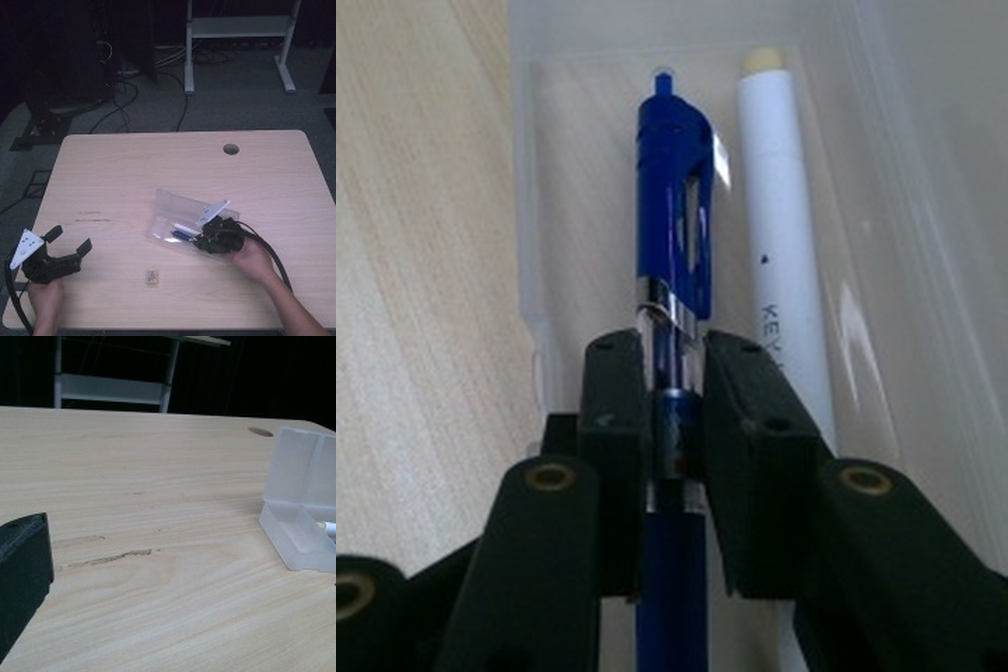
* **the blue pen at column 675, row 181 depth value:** 0.10 m
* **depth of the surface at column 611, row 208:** 0.13 m
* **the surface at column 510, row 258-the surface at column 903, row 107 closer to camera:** The surface at column 510, row 258
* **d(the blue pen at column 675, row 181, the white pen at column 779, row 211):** 0.03 m
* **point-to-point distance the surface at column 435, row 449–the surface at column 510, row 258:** 0.04 m
